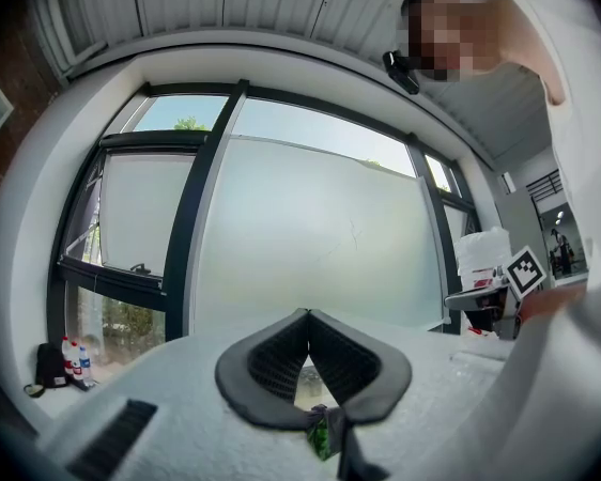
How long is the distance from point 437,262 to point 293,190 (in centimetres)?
122.8

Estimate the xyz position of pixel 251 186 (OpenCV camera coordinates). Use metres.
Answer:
(-0.261, -0.286, 0.813)

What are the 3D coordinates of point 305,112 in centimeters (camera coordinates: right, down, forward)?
(3.1, -102.9, 107.8)

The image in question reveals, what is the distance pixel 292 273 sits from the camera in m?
0.763

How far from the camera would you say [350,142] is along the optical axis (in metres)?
1.104

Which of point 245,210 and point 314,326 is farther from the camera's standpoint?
point 245,210

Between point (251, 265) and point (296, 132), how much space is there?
94.3 centimetres

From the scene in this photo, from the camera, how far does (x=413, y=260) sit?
3.178 feet

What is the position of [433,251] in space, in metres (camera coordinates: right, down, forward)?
(1.043, 0.102, 1.045)

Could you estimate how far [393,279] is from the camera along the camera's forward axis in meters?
0.892

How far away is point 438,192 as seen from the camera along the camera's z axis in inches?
44.10

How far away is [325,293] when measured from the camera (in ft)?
2.550

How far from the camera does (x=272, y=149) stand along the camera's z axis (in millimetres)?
897

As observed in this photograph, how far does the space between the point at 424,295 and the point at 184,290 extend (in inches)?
54.00

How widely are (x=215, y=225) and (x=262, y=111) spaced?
929 millimetres

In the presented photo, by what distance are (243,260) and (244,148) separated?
66.2cm

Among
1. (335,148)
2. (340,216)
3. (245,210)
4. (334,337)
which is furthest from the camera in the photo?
(335,148)

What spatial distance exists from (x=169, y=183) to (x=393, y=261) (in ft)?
4.546

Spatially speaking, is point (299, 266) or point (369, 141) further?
point (369, 141)

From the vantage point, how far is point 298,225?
827 millimetres

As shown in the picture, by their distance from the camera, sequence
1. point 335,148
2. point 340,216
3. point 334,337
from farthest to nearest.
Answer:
point 335,148
point 340,216
point 334,337

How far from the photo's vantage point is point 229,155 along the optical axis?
82.3 centimetres

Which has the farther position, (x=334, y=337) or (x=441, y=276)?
(x=441, y=276)
